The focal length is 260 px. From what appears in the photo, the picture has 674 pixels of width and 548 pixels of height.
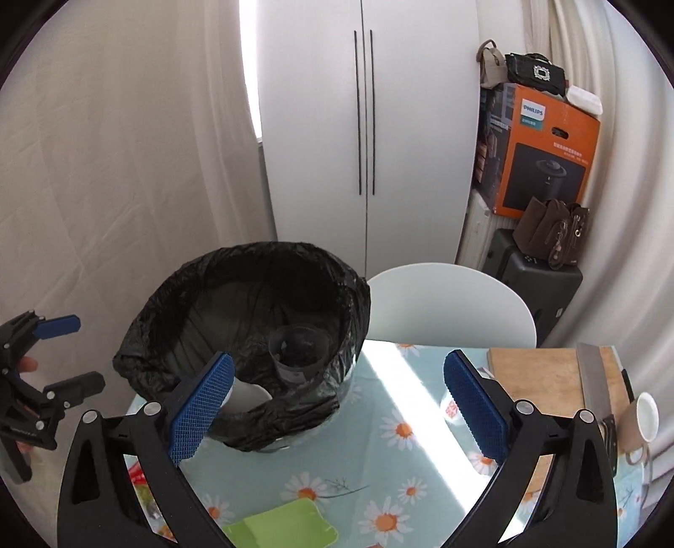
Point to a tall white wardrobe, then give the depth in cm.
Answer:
(367, 138), 101.1 cm

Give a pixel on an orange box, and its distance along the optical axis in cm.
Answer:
[543, 155], 63.0 cm

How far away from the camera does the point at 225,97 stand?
0.748m

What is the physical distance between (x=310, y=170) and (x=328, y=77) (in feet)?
1.509

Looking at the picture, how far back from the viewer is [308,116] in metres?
0.984

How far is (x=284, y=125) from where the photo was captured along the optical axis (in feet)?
3.360

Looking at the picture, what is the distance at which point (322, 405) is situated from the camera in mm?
201

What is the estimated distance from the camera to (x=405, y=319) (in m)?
0.479

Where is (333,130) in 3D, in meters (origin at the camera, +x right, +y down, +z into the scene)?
(-0.011, -0.662, 1.010)

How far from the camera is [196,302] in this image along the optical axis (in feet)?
1.057

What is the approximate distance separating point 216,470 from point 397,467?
245 mm

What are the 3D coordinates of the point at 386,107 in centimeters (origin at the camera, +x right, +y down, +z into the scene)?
(21.3, -72.8, 90.3)

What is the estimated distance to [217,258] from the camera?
1.054ft

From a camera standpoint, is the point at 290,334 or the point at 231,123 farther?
the point at 231,123

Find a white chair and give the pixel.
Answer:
[450, 303]

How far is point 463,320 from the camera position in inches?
17.90

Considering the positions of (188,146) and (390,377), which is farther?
(188,146)

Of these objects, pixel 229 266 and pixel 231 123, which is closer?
pixel 229 266

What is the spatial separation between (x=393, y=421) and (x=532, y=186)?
0.954 meters

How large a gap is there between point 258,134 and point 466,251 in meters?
1.186
